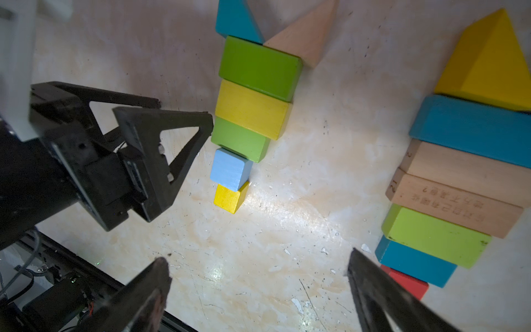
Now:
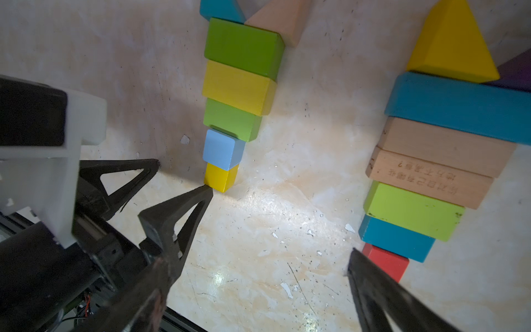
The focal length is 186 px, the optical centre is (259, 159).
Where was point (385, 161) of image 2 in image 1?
[410, 186]
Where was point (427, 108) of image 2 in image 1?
[458, 134]
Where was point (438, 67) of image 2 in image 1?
[475, 94]
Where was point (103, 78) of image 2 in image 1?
[108, 84]
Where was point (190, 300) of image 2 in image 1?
[196, 310]
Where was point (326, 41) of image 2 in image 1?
[350, 57]
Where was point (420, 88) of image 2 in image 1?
[451, 113]
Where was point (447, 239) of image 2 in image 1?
[470, 266]
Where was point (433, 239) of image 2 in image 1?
[455, 265]
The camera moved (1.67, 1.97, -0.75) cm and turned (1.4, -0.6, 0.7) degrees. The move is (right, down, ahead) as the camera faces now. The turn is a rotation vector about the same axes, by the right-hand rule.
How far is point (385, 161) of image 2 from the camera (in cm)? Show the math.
Same point in image 1: (410, 186)
Lens distortion: small
With the camera's turn undone = (410, 186) rotated by (-1.4, 0.6, -0.7) degrees = (414, 189)
Shift in x = 414 - 385 = 29 px
Pixels from centre = 414 - 259 = 155 px
Depth = (focal length · move right - pixels from centre · move ahead) / shift = (186 · 1.67 - 155 · (-0.75)) / 29 = (310.62 - (-116.25)) / 29 = 426.87 / 29 = 14.7 cm
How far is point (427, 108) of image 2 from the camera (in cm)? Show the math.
Same point in image 1: (458, 134)
Lens distortion: small
With the camera's turn undone = (458, 134) rotated by (-1.4, 0.6, -0.7) degrees = (461, 136)
Shift in x = 461 - 427 = 34 px
Pixels from centre = 461 - 259 = 202 px
Depth = (focal length · move right - pixels from centre · move ahead) / shift = (186 · 1.67 - 202 · (-0.75)) / 34 = (310.62 - (-151.5)) / 34 = 462.12 / 34 = 13.6 cm
